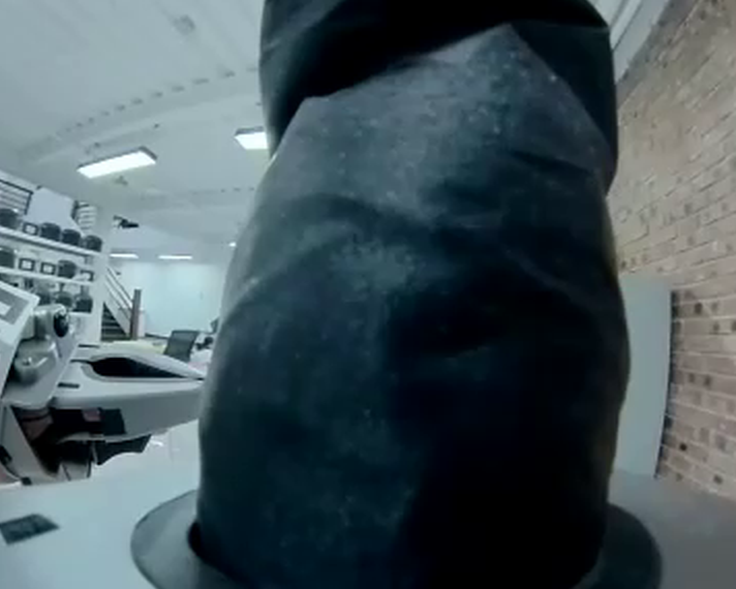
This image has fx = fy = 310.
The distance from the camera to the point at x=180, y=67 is 1731 mm.
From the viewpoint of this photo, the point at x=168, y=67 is 1715 mm away.
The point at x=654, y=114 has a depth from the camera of 871 mm.
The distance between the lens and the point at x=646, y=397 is 790 mm.
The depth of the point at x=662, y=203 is 897 mm.
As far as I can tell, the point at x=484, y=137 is 60 mm from the camera.
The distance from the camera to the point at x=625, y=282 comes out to 839 mm.
